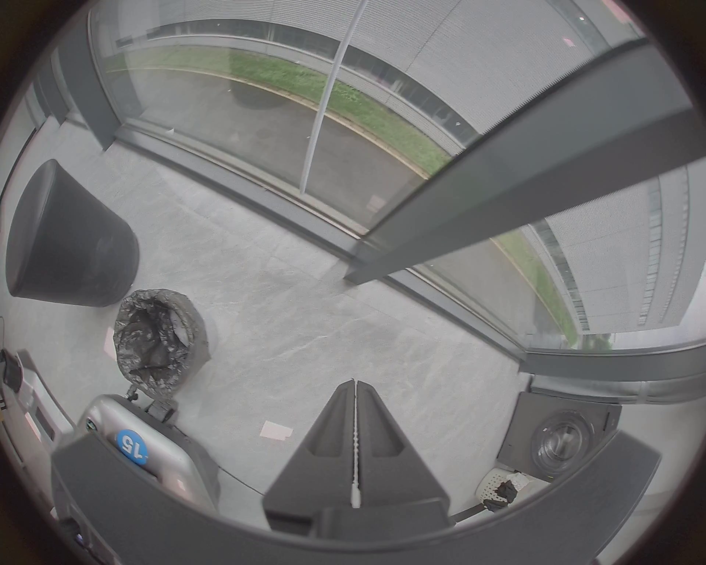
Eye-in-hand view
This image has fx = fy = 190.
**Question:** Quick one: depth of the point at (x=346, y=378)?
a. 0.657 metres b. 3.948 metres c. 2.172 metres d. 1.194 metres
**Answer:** a.

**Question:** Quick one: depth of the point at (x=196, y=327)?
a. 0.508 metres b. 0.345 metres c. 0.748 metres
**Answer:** b.

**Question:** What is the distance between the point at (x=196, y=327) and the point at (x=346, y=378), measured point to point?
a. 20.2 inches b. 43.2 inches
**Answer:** a.

